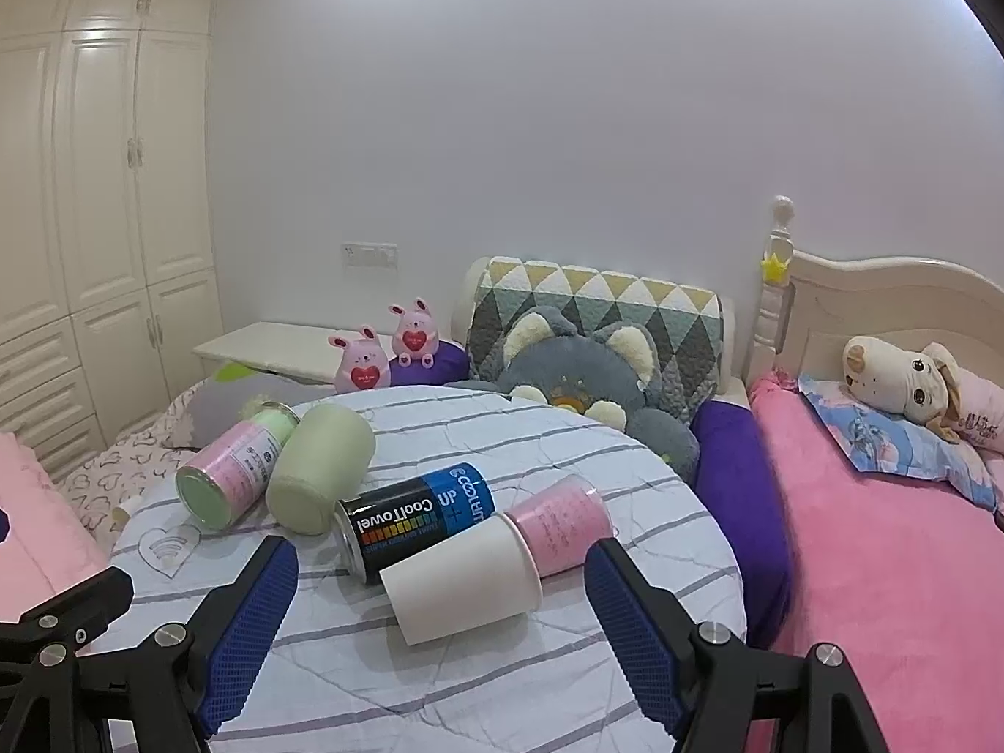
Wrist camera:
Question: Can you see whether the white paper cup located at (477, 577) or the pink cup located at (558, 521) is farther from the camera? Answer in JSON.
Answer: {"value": "pink cup"}

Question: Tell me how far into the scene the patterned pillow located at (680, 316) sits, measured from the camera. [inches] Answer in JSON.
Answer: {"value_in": 38.5}

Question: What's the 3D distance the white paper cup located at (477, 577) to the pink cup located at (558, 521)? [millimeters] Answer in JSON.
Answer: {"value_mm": 80}

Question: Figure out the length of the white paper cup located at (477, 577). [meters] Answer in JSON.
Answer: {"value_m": 0.086}

